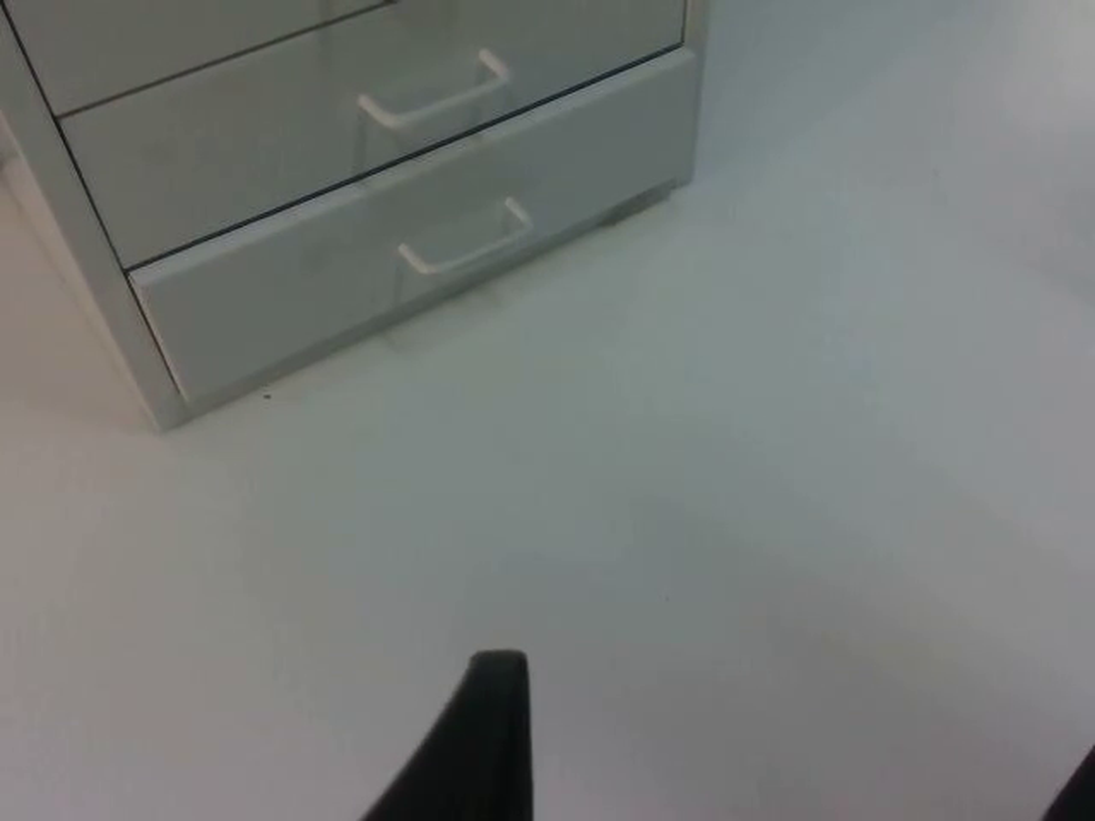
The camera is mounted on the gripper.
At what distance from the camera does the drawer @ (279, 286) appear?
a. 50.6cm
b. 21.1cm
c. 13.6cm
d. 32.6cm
a
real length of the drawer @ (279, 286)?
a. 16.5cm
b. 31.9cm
b
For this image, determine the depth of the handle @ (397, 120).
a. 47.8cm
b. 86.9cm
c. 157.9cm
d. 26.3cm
a
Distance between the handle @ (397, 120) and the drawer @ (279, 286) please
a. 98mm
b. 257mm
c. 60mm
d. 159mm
a
